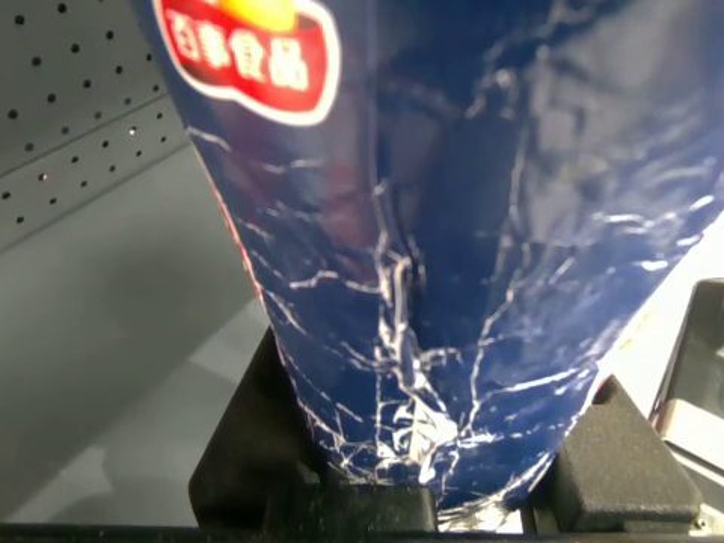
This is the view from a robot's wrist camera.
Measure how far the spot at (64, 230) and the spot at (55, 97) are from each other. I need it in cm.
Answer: Roughly 9.7 cm
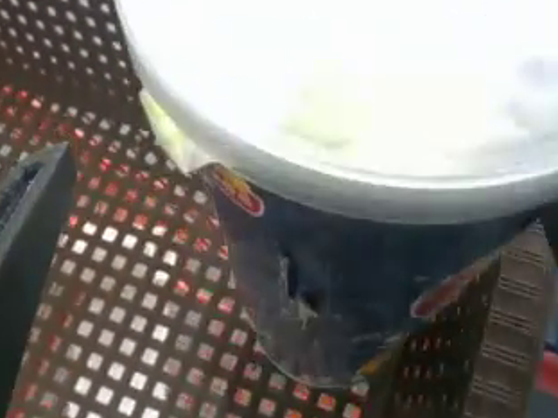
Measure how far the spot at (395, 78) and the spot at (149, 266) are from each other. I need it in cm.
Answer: Roughly 23.2 cm
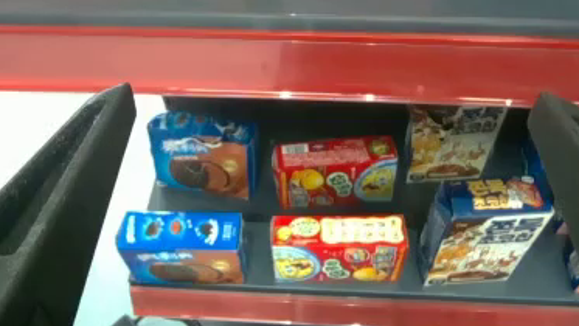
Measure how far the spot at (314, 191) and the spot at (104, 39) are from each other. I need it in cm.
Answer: Roughly 39.4 cm
